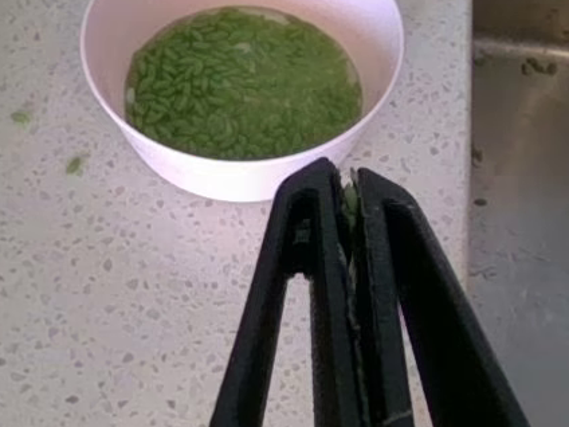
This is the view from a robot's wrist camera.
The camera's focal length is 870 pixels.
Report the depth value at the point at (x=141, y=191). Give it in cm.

32cm

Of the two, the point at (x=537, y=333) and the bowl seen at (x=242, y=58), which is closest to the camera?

The bowl seen at (x=242, y=58)

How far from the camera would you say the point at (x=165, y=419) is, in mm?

273mm

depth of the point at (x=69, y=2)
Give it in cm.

36cm

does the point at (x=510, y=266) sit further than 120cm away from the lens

No

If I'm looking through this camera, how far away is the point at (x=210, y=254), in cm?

30cm

